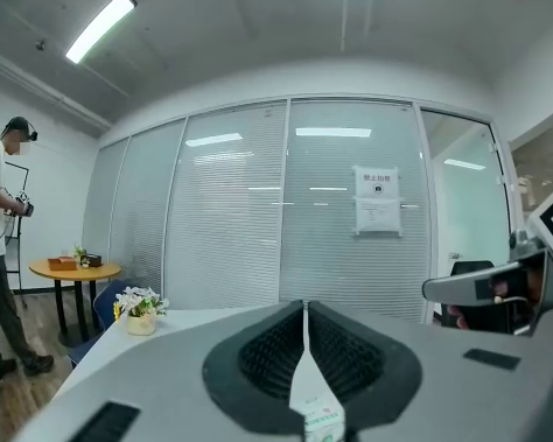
From the look of it, the point at [183, 207] is 5.3 feet from the camera.
From the viewpoint of this photo, the point at [413, 89] is 3.6 feet away.
From the look of it, the point at [254, 294] is 4.3 feet from the camera.
The distance between the camera and the point at [375, 112] comes out to 3.9 feet.
Measured point to point, the point at [319, 113] and the point at [260, 110] are 1.8 feet apart.
Depth-wise, of the point at [260, 110] and the point at [361, 177], the nearer is the point at [361, 177].
From where the picture was taken, the point at [319, 113] is about 4.3 feet away.
The 3D distance between the point at [361, 177] and the point at [254, 294] comes to 3.9 feet.
